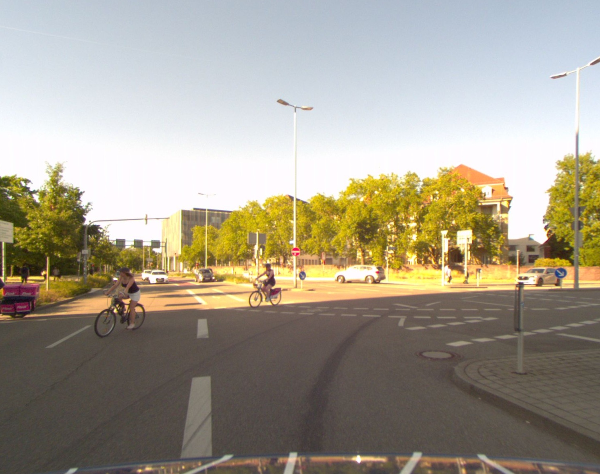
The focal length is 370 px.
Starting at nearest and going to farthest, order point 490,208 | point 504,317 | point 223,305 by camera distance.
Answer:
point 504,317 → point 223,305 → point 490,208

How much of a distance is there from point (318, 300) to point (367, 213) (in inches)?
1348

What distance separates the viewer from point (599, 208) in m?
65.5

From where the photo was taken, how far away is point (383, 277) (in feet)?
99.8

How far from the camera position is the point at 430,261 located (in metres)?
76.4

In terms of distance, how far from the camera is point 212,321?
11.3 m

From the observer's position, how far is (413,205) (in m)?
61.6

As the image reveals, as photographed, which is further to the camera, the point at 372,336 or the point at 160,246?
the point at 160,246

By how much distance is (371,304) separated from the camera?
14858 millimetres

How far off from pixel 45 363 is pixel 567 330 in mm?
11366

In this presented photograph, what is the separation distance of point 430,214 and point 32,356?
58.1 m

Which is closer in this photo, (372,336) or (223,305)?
(372,336)

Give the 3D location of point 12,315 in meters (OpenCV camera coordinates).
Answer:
(-9.21, 2.51, 11.43)

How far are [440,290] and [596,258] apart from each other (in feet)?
175

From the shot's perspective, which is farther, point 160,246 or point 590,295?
point 160,246

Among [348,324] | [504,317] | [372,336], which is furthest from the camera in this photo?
[504,317]

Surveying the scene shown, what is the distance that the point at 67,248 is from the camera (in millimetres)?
18200

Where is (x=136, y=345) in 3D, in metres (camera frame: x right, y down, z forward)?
(-3.59, 2.40, 7.81)

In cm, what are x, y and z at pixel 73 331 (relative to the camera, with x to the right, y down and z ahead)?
(-620, 259, 975)

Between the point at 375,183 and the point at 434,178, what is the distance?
1165 centimetres

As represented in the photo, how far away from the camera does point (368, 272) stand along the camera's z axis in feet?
102

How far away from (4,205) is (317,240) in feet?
174

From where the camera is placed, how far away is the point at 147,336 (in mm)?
8815
